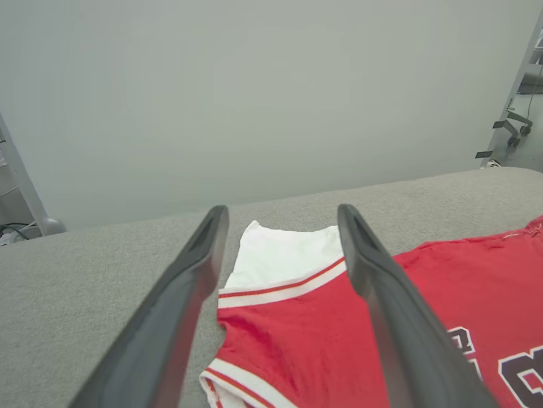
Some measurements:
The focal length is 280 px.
Input: What's the z-distance of the spot at pixel (27,50) from the camera?
1. 17.3 inches
2. 3.7 inches
3. 8.0 inches
Output: 1
Input: Which lies at the greater depth: the spot at pixel (330,66) or the spot at pixel (19,387)?
1. the spot at pixel (330,66)
2. the spot at pixel (19,387)
Output: 1
Input: Report the depth value at the spot at pixel (425,356).
1. 3.9 inches
2. 2.2 inches
Output: 2
Input: How much distance separates the camera from the spot at pixel (132,115)?
1. 21.2 inches
2. 34.6 inches
3. 56.4 inches
4. 92.1 inches
Output: 1
Input: Estimate the true distance between the spot at pixel (115,375) and the spot at pixel (27,50).
1. 113.6 inches
2. 40.8 inches
3. 24.4 inches
4. 68.1 inches
Output: 3
Input: How far does the camera sit from the spot at pixel (115,375)?
1. 0.9 inches
2. 1.4 inches
3. 2.0 inches
Output: 3
Input: please estimate depth for the spot at pixel (293,316)
1. 9.9 inches
2. 20.3 inches
3. 2.3 inches
4. 4.8 inches
Output: 1
Input: What's the length of the vector from the spot at pixel (19,387) to the spot at pixel (132,115)?
1. 9.9 inches
2. 18.4 inches
Output: 2
